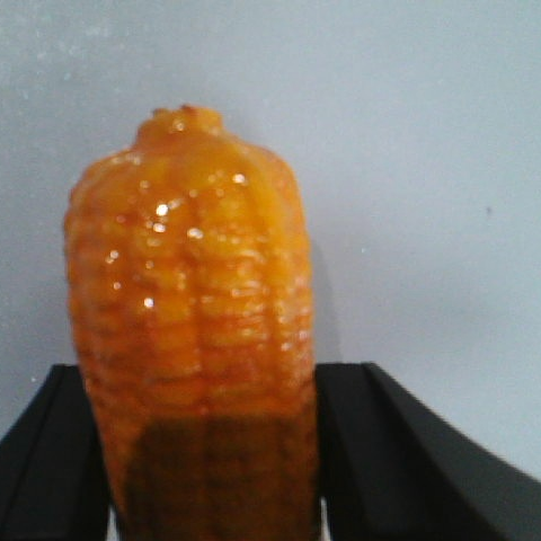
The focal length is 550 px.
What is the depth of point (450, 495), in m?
0.072
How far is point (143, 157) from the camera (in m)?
0.087
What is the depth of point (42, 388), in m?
0.099
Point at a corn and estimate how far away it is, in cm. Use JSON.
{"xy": [189, 269], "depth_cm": 8.1}
